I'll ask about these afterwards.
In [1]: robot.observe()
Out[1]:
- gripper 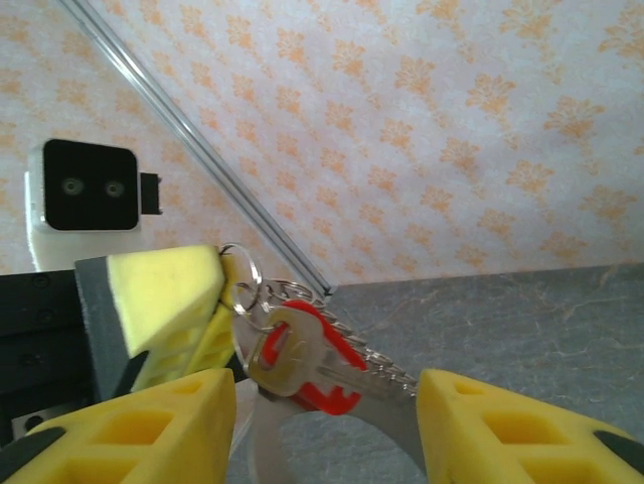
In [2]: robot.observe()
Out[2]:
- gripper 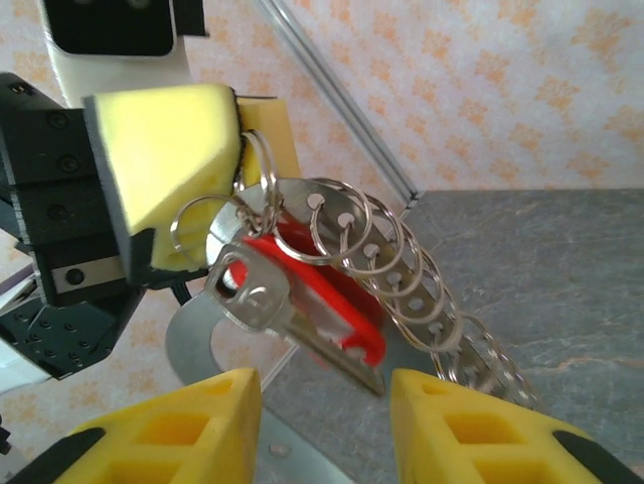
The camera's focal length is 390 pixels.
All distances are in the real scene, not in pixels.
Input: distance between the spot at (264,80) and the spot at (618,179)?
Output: Around 0.628 metres
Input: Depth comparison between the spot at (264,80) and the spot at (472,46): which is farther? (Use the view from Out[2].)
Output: The spot at (264,80)
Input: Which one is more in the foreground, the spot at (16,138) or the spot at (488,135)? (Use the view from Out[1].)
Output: The spot at (488,135)
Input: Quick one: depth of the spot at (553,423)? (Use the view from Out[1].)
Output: Around 0.066 metres
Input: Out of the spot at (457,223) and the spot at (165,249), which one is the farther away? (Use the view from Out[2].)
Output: The spot at (457,223)
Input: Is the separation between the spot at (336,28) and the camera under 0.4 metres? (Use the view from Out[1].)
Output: No
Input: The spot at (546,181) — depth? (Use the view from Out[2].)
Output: Around 0.641 metres
